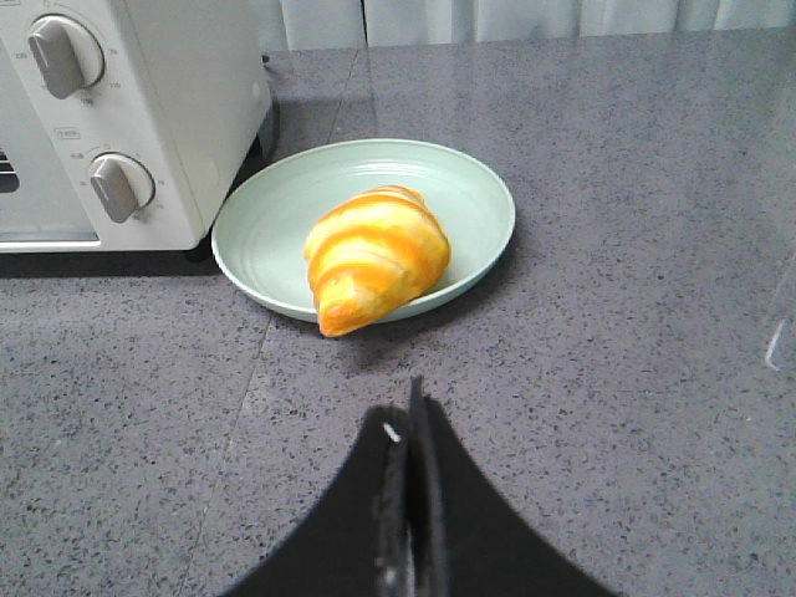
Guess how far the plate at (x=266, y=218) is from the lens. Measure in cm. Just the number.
43.4
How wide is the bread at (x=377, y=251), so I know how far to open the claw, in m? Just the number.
0.077
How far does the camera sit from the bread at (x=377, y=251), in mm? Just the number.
314
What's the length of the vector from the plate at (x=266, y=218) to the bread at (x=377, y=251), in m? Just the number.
0.148
